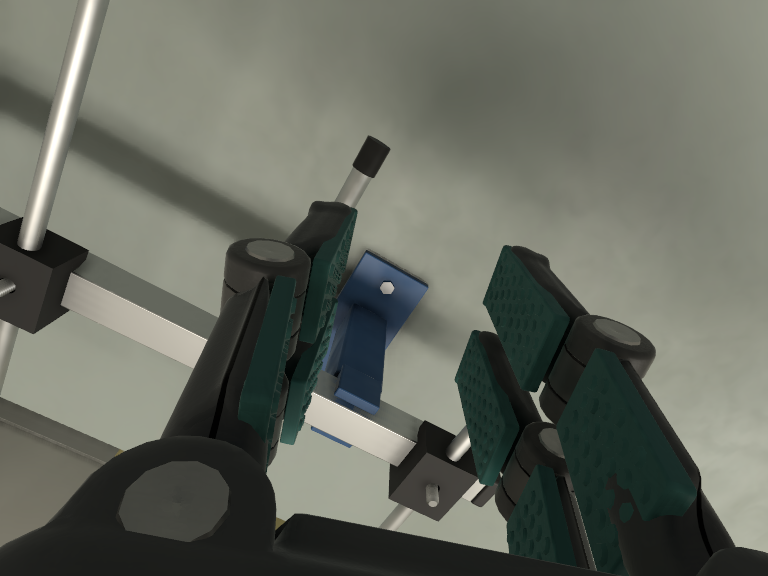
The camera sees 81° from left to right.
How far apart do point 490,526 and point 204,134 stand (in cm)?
39.4

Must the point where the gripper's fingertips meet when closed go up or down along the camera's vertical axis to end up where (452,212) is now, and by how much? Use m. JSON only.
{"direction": "up", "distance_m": 0.060}

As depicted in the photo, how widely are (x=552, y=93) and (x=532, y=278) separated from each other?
0.644 feet

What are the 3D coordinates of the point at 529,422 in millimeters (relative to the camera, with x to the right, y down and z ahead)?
(36, 33, 111)

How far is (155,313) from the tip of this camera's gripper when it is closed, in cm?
13.7

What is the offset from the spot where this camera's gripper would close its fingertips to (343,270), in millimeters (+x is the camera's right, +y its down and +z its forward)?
(-19, -16, 2)

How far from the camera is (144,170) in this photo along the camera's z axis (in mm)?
291

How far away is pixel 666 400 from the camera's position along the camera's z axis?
34.5cm

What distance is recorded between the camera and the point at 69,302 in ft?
0.678

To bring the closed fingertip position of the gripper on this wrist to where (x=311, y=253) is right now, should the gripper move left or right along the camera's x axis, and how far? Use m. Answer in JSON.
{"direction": "left", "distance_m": 0.023}

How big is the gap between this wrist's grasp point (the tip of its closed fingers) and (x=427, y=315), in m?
0.198

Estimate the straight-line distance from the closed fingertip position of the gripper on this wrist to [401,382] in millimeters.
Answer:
229

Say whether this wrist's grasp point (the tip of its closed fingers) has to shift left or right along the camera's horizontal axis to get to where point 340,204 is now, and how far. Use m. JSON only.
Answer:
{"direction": "left", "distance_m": 0.020}

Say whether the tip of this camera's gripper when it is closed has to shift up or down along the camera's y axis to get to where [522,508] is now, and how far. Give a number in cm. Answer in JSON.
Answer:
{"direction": "down", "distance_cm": 3.6}

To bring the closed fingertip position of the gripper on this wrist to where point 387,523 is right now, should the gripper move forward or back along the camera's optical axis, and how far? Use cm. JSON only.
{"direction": "forward", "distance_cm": 11.4}

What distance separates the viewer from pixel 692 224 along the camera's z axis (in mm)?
290

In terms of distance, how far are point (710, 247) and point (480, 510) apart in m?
0.278

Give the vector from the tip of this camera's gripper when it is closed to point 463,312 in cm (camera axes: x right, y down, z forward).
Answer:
(4.9, 0.6, 19.4)

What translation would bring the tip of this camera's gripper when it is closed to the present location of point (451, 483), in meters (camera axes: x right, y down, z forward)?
(0.026, 0.085, 0.094)

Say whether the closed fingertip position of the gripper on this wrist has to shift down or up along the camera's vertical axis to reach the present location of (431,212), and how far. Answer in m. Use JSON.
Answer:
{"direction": "up", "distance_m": 0.060}
